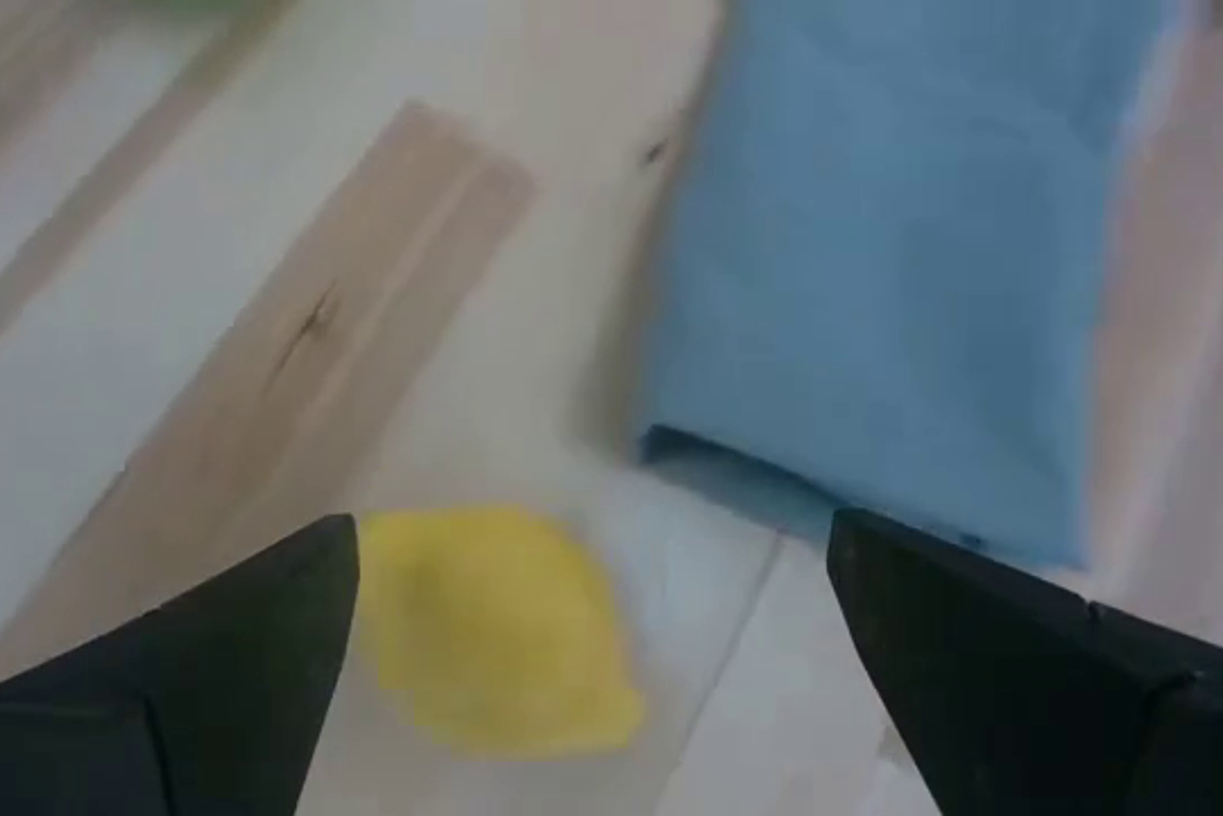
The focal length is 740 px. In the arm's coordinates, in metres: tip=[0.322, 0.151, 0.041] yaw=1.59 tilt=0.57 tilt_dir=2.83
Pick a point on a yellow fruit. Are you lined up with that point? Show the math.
Yellow fruit: pixel (494, 624)
Spot straight below the gripper: (530, 539)
Gap right in the picture ~ -0.008 m
Gap up in the picture ~ -0.017 m
Picture right, in the arm's axes = (cos(yaw), sin(yaw)) = (cos(1.59), sin(1.59)) = (-0.019, 1.000)
Picture up, in the arm's axes = (-sin(yaw), cos(yaw)) = (-1.000, -0.019)
Move = gap right * picture right + gap up * picture up = -0.008 * (-0.019, 1.000) + (-0.017) * (-1.000, -0.019) = (0.017, -0.008) m
New position = tip + move = (0.322, 0.151) + (0.017, -0.008) = (0.339, 0.143) m
Distance to move = sqrt(0.017**2 + (-0.008)**2) = 0.019 m
Lined up (within 0.02 m)? 0.019 < 0.02, so yes
